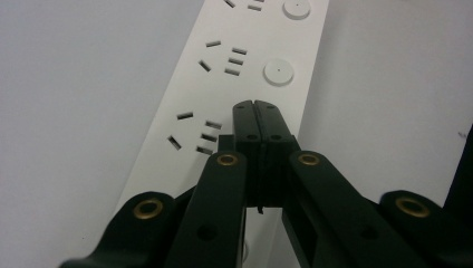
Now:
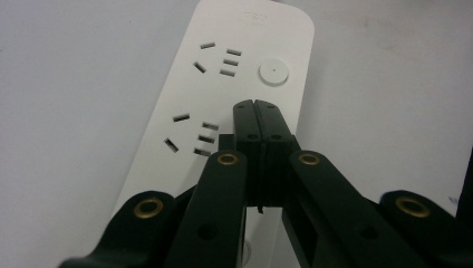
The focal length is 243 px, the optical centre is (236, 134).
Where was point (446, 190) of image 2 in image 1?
[456, 126]
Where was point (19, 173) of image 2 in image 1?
[65, 102]
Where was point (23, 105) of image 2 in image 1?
[67, 45]
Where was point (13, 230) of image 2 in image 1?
[63, 147]
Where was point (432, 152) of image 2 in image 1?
[444, 93]
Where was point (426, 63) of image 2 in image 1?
[443, 13]
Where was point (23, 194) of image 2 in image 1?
[70, 119]
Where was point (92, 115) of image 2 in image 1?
[127, 54]
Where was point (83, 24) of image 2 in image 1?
out of view
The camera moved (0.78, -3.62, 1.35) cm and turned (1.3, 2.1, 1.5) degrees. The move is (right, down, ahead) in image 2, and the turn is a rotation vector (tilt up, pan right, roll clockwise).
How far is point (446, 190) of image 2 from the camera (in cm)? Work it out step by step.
Match in image 1: (456, 126)
Lens distortion: small
Corrected for the turn = (456, 126) rotated by (-1.3, -2.1, -1.5) degrees = (440, 126)
Parallax in y = 126 − 190 = -64 px
Pixels from centre = 126 − 134 = -8 px
Depth = (focal length × move down − pixels from centre × move ahead) / parallax = (243 × (-3.62) − (-8) × 1.35) / (-64) = (-879.66 − (-10.8)) / (-64) = -868.86 / (-64) = 13.6 cm
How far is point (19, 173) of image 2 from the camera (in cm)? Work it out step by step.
Match in image 1: (65, 102)
Lens distortion: small
Corrected for the turn = (65, 102) rotated by (-1.3, -2.1, -1.5) degrees = (51, 112)
Parallax in y = 112 − 173 = -61 px
Pixels from centre = 112 − 134 = -22 px
Depth = (focal length × move down − pixels from centre × move ahead) / parallax = (243 × (-3.62) − (-22) × 1.35) / (-61) = (-879.66 − (-29.7)) / (-61) = -849.96 / (-61) = 13.9 cm
